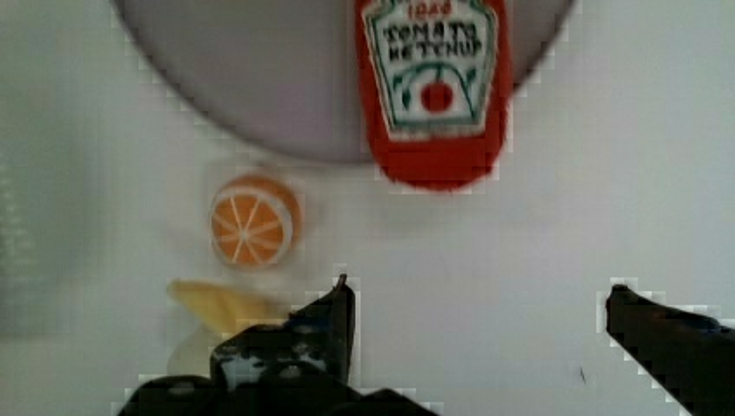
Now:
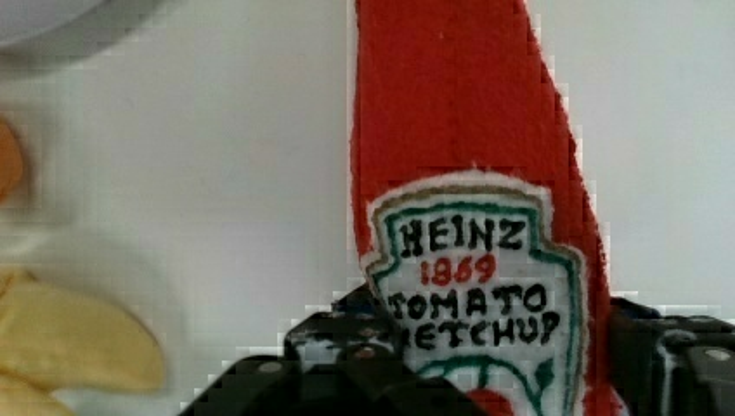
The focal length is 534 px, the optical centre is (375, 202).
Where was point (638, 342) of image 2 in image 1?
on the gripper
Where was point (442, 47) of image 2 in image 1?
out of view
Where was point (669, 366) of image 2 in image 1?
on the gripper
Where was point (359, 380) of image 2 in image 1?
on the gripper
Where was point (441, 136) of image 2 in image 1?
out of view
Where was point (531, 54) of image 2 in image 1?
out of view
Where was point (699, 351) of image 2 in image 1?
on the gripper
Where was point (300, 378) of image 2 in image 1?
on the gripper
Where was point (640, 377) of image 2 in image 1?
on the gripper
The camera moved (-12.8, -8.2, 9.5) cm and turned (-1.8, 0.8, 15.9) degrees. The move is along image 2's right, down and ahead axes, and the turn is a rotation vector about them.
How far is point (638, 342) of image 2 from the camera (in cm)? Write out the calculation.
Match in image 1: it moves with the camera, so can't triangulate
Depth ≈ 12.8 cm
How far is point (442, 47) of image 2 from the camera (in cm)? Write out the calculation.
Match in image 1: out of view, so can't triangulate
Depth ≈ 14.1 cm
